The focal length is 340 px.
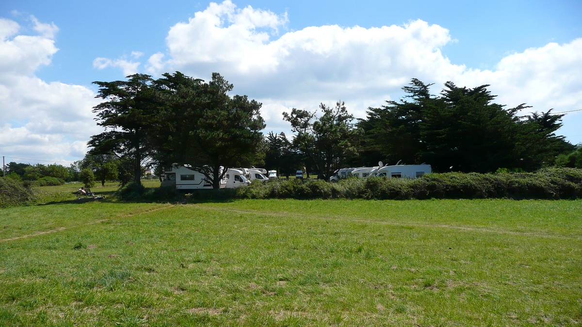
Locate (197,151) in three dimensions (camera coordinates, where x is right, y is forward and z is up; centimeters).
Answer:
(-693, 2517, 86)

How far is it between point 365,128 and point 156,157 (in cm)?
3364

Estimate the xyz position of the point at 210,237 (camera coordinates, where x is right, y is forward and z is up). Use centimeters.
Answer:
(-223, 941, -205)

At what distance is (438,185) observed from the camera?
821 inches

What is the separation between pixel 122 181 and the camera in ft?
134

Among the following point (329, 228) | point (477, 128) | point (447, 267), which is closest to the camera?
point (447, 267)

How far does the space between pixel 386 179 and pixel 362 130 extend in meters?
9.93

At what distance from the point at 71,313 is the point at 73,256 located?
143 inches

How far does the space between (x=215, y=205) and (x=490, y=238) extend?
15868 mm

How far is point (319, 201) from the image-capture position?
20984 mm

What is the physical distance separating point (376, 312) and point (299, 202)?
1656cm

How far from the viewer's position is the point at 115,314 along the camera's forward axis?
3.81m

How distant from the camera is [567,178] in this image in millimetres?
20500

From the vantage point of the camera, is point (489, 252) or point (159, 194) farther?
point (159, 194)

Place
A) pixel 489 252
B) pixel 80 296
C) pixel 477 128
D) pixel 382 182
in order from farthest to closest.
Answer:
pixel 477 128 > pixel 382 182 > pixel 489 252 > pixel 80 296

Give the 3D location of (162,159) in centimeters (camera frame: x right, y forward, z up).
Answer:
(-1022, 2702, 31)

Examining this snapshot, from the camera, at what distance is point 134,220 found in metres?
13.8

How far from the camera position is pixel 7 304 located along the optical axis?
3938 mm

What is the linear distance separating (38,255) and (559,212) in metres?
17.4

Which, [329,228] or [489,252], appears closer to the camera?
[489,252]

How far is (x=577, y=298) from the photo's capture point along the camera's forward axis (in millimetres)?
4398

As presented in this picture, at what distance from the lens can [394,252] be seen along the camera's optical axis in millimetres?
7242
